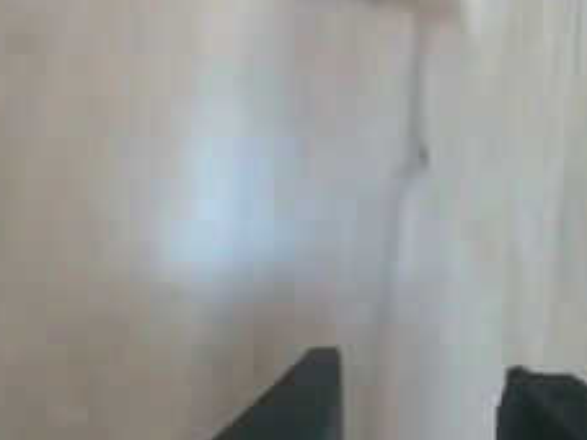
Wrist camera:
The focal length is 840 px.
How far back from the lens is the surface at (x=184, y=379)? Report lengths in mm. 131 mm.
What's the distance between the surface at (x=169, y=317) and the surface at (x=177, y=22)? Report lengths in mm. 46 mm.
Estimate the camera's range to the surface at (x=190, y=125). Report lengths in mm. 132 mm.
What's the straight distance from the surface at (x=451, y=327) over to the surface at (x=244, y=115)? Report lengths in mm. 52 mm.
Guess how far the surface at (x=244, y=115) is from the lens. Report lengths in mm. 135 mm.
depth of the surface at (x=371, y=402)
Report lengths in mm. 142 mm.
